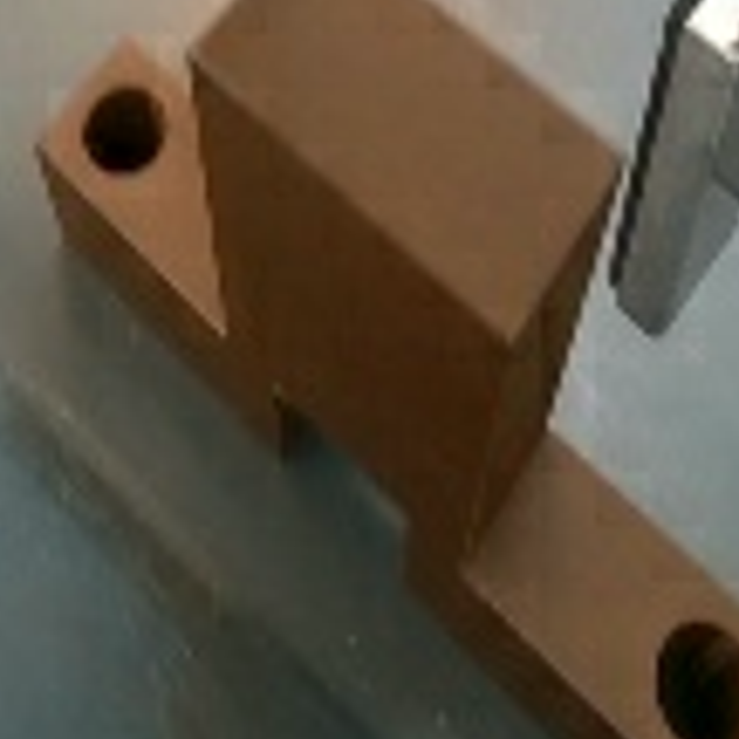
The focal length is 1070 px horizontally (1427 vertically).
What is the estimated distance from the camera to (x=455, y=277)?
14.6cm

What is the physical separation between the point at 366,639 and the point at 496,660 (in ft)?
0.093

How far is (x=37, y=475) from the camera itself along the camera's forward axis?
0.231 meters

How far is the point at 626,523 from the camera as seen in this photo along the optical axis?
20.9 centimetres

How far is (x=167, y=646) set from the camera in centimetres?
21.7

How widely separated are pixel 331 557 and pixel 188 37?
116 millimetres

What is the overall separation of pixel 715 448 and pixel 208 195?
130 mm

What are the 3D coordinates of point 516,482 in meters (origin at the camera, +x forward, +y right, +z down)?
(0.210, 0.029, 0.016)

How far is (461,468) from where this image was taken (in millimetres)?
177

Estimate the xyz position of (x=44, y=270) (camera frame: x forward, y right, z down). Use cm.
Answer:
(26.0, -7.9, -1.8)

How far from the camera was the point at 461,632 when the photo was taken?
0.739 ft

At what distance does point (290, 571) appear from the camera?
0.236 meters

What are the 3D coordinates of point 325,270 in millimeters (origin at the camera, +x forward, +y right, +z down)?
(168, -7, -12)

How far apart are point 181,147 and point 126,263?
0.023 m

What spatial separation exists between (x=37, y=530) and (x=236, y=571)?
4.3cm

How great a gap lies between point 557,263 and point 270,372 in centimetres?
8.2

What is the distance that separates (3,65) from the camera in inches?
11.02

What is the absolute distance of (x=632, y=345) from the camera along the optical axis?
255 mm
